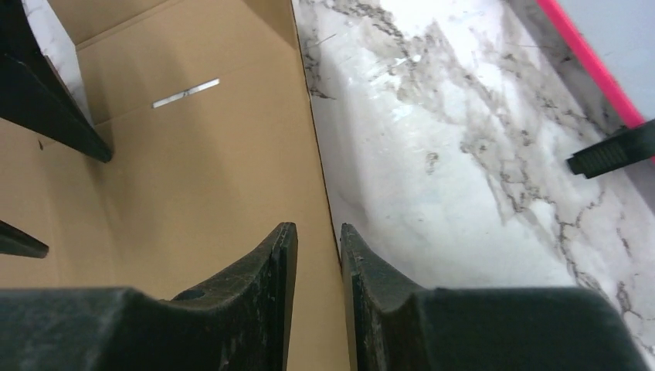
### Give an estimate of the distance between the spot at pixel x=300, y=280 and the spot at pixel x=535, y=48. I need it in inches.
Approx. 7.2 inches

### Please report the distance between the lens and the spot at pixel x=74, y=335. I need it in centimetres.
Approx. 3.1 centimetres

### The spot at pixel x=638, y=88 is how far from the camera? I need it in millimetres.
Approx. 130 millimetres

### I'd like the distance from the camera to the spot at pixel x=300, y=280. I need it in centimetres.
Approx. 20.7 centimetres

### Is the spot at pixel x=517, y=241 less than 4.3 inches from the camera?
No

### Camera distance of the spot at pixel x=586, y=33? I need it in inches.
Approx. 5.4 inches

